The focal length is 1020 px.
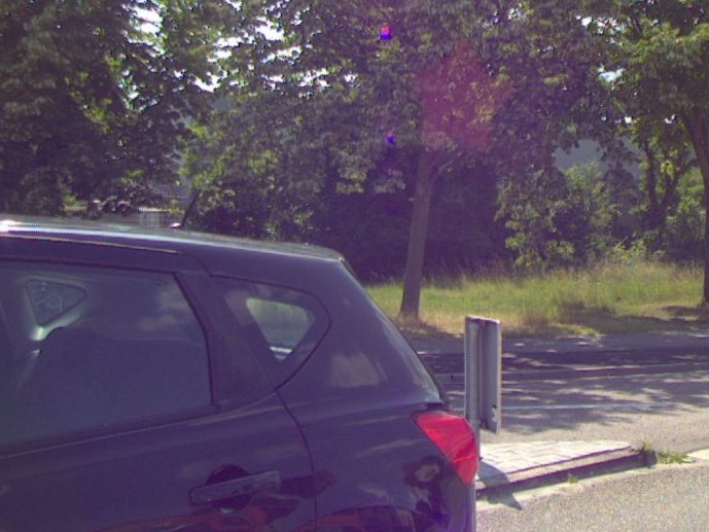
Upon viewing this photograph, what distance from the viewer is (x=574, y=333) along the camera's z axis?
717 inches

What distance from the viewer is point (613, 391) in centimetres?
1186

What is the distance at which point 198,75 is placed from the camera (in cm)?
2171

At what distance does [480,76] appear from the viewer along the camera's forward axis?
20439 mm

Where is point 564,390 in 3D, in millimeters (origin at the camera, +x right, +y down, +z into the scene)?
(2467, 1394, 11898)

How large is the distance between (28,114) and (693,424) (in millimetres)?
13645

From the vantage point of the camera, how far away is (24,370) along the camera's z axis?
134 inches

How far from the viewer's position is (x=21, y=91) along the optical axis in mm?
18975

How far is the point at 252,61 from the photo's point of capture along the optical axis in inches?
789

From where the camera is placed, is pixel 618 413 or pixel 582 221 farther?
pixel 582 221

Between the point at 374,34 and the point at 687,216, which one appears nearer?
the point at 374,34

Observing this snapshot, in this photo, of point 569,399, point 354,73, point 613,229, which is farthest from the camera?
point 613,229

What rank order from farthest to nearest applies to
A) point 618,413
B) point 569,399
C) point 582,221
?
1. point 582,221
2. point 569,399
3. point 618,413

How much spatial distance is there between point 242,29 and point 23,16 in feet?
22.2

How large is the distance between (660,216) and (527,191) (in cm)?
3425

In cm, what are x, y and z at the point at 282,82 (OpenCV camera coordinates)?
(-123, -306, 1772)

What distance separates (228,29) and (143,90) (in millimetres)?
5645

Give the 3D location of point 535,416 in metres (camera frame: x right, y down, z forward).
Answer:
(1.75, 1.38, 9.78)

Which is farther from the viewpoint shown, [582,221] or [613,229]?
[613,229]

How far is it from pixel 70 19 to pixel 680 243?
35313mm

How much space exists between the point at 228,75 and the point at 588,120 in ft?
22.1

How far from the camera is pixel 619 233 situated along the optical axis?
5410cm

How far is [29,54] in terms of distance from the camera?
60.0ft
